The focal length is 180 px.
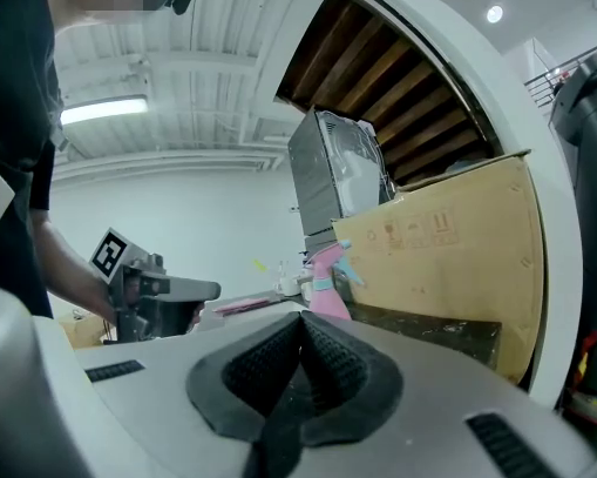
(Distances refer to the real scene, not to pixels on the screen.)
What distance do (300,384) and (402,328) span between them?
0.238 metres

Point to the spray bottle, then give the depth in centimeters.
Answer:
(326, 270), 27.1 centimeters

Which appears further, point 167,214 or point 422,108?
point 167,214

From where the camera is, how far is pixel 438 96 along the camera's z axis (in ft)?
3.507

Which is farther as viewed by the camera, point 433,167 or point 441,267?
point 433,167

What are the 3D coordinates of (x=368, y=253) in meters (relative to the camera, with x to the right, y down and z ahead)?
(0.193, 0.041, 0.470)

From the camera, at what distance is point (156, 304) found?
0.222m

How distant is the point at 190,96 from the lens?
1.446 meters

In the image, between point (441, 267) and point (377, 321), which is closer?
point (441, 267)

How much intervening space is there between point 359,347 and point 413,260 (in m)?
0.361

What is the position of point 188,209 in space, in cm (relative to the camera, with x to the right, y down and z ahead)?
(-157.9, -39.3, 228.9)

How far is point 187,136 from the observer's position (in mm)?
2038

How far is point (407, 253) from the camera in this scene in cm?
36.0

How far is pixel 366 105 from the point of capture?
4.886 feet

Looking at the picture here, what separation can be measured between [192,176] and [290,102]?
1.768 m

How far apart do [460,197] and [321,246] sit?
37.72 inches

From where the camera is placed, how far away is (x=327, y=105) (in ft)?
5.299

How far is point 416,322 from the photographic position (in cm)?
33.3
